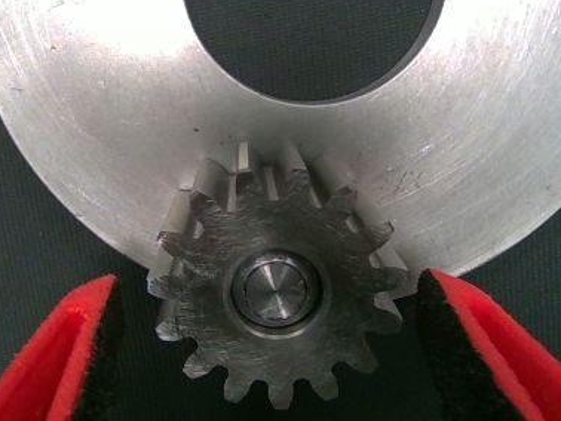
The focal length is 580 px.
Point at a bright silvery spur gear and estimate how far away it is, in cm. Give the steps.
Pixel: (273, 274)
Edge pixels: (170, 214), (364, 335)
Size in the image = √((364 − 170)² + (335 − 214)²) = 229 px
Real size ≈ 3.7 cm
Depth = focal length × real size ÷ size in the image = 580 × 3.7 ÷ 229 = 9.4 cm
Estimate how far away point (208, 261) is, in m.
0.09
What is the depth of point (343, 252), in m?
0.09
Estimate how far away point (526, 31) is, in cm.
10.9
